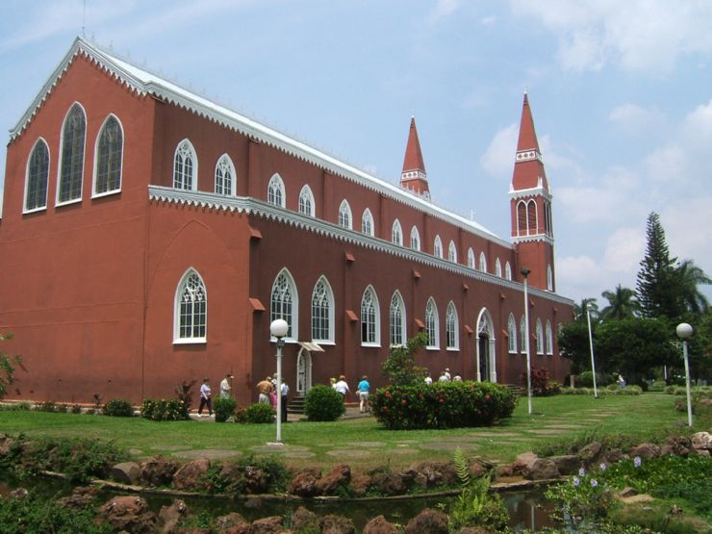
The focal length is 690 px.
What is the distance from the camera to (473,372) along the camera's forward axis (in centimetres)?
3953

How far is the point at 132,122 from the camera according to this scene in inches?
1029

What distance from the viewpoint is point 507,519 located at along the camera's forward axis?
724 cm

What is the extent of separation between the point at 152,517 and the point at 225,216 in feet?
54.5

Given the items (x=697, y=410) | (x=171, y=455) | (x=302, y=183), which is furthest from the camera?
(x=302, y=183)

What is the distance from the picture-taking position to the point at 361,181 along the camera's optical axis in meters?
39.4

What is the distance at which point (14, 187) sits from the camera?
30.0 meters

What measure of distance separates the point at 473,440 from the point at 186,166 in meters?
17.2

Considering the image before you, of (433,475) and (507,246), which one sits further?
(507,246)

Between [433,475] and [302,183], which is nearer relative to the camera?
[433,475]

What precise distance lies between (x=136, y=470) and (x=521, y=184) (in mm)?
55509

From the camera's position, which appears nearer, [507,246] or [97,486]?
[97,486]

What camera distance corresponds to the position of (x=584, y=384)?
177 feet

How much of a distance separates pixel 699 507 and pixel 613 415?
16.3m

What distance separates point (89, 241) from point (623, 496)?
2288 centimetres

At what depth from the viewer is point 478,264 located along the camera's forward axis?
54562 mm

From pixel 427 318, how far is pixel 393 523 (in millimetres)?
28240

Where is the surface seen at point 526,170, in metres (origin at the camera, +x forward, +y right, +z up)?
(61.56, 15.28, 8.61)

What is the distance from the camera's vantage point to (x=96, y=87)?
2786 cm

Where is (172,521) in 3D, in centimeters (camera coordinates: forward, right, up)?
(739, -197, -273)

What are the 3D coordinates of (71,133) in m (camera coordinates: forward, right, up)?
(28.53, -11.79, 5.55)

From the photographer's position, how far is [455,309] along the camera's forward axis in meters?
38.4

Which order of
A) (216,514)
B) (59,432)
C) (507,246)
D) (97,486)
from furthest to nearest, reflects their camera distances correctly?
(507,246), (59,432), (97,486), (216,514)
